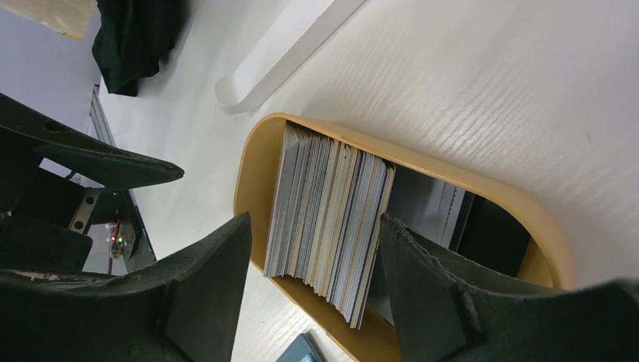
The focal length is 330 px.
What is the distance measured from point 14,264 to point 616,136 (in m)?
0.315

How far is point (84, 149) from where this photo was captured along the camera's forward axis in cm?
20.3

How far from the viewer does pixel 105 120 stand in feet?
2.127

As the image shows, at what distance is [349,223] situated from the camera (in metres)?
0.165

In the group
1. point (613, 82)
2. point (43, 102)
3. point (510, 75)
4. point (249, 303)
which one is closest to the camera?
point (613, 82)

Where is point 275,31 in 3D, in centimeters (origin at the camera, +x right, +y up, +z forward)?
(-3.0, 10.8, 23.3)

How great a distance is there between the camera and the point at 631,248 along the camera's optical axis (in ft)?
0.395

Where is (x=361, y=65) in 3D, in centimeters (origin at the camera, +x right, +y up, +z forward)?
(2.7, 7.4, 20.5)

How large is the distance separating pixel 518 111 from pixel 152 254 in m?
0.495

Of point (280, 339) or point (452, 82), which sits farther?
point (280, 339)

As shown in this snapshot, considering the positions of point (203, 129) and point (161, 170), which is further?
point (203, 129)

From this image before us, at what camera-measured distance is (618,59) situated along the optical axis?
0.398ft

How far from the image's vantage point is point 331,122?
21.8cm

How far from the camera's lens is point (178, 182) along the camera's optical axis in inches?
15.97

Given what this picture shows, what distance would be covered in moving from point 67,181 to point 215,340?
0.211m

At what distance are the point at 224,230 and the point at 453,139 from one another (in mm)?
120

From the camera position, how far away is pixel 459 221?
0.155 m

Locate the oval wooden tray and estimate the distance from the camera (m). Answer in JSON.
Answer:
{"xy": [249, 174], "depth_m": 0.209}
